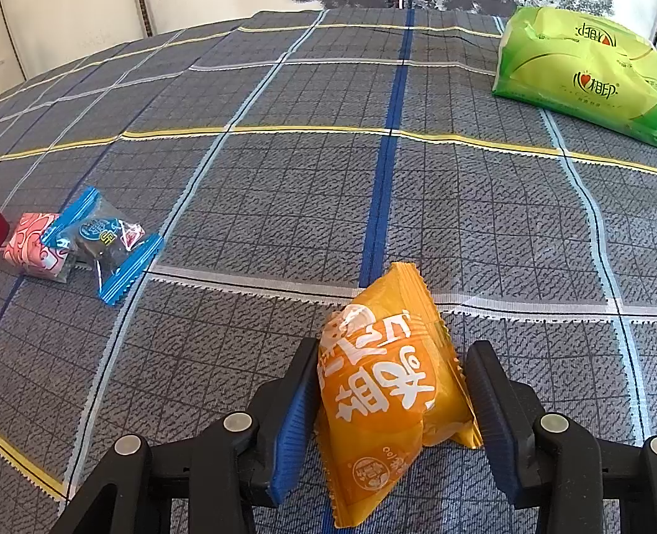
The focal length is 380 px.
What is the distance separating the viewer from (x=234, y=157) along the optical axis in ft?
0.686

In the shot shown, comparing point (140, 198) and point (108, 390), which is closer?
point (108, 390)

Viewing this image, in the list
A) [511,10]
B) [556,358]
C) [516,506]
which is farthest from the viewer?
[511,10]

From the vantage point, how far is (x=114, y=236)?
15.9 centimetres

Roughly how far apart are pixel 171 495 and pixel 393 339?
6.7cm

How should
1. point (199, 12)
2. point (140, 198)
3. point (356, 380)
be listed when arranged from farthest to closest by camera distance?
point (199, 12) → point (140, 198) → point (356, 380)

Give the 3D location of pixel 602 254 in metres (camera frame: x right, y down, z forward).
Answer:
(0.121, -0.004, 0.139)

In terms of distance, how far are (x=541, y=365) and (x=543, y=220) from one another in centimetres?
7.3

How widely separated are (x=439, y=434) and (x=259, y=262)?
101 mm

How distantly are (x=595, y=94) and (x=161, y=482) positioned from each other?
279mm

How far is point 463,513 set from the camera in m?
0.092

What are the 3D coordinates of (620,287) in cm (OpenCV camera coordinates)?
(12.2, 1.0, 12.7)

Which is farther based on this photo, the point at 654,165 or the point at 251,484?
the point at 654,165

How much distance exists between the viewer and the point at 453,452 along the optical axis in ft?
0.341

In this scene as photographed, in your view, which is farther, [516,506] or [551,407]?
[551,407]

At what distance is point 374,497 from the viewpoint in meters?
0.089

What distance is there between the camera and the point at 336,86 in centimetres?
25.2

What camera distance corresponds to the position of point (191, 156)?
217mm

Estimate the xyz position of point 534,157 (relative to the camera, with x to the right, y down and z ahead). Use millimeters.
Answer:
(113, -61, 183)

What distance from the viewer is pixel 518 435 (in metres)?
0.067

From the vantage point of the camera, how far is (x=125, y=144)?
0.792 ft

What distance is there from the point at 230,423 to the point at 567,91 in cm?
25.2

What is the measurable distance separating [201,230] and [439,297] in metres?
0.113
